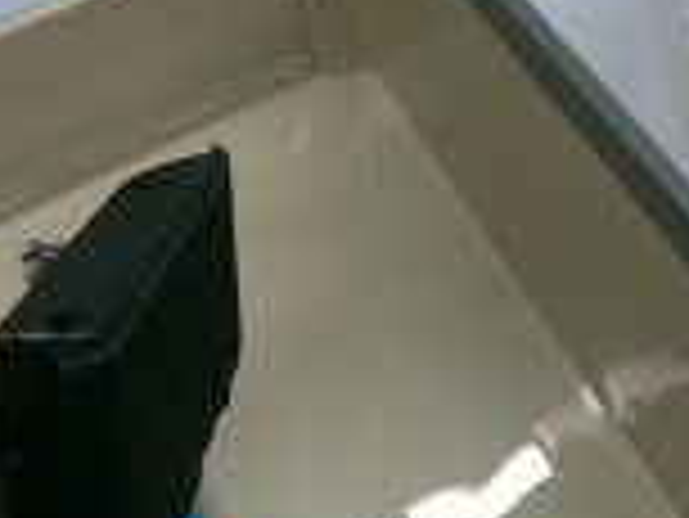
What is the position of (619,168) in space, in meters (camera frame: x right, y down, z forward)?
(0.048, -0.016, 0.167)

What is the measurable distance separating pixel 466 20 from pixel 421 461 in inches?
3.99

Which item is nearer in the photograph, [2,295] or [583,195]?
[583,195]

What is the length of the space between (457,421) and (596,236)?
0.216 ft

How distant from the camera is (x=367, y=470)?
0.23 m

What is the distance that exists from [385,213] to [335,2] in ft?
0.20

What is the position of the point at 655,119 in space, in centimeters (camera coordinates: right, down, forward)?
(8.8, -3.9, 26.6)

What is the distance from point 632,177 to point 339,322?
0.10 m

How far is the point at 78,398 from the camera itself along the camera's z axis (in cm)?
6.3

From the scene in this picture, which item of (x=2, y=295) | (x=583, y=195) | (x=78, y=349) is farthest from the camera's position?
(x=2, y=295)

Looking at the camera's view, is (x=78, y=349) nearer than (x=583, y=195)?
Yes

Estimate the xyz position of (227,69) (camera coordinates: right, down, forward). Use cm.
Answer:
(-3.3, -5.5, 28.3)

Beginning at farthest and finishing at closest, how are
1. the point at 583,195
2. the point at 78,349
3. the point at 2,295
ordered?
the point at 2,295 → the point at 583,195 → the point at 78,349

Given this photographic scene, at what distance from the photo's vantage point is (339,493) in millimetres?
231

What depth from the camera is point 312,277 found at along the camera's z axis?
25.8 centimetres

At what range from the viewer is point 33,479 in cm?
6.6

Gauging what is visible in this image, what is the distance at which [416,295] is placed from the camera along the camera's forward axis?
0.25 meters

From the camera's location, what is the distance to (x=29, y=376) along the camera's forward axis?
6.4 cm

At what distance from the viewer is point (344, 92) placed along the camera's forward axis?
28.3cm

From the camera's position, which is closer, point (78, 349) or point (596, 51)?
point (78, 349)

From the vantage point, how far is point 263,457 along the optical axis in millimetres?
238

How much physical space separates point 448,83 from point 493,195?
1.16 inches

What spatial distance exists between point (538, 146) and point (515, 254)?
52 millimetres
